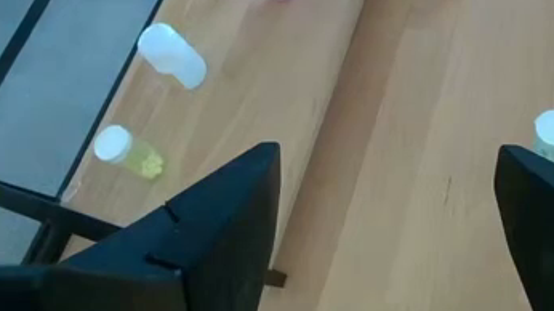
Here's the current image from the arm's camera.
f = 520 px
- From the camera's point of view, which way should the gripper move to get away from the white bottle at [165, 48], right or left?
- Right
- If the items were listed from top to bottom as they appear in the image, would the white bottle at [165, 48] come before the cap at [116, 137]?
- Yes
